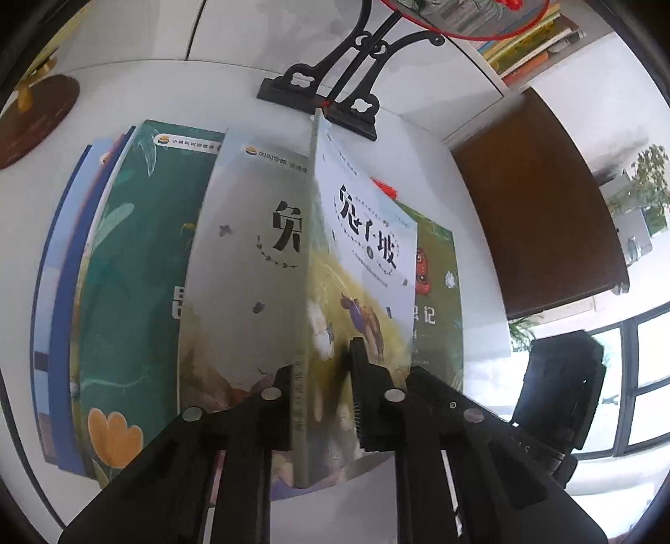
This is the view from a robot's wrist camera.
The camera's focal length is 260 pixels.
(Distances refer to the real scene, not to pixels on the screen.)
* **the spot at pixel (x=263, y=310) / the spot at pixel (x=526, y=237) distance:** 43.7 centimetres
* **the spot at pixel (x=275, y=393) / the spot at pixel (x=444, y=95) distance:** 47.3 centimetres
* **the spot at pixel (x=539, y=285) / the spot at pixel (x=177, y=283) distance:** 47.3 centimetres
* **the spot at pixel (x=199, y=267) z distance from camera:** 11.2 centimetres
